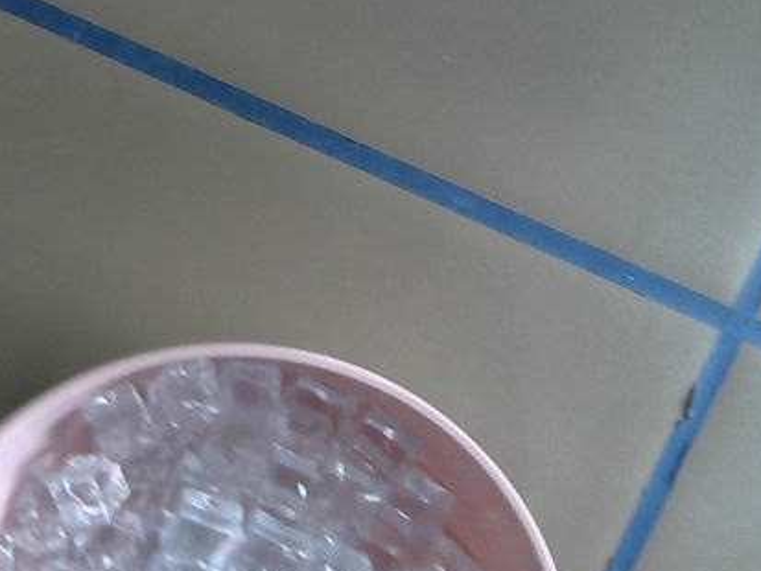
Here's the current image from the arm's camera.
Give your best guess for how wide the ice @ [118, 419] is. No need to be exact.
About 2 cm across.
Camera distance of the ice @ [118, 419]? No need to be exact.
Maybe 29 cm.
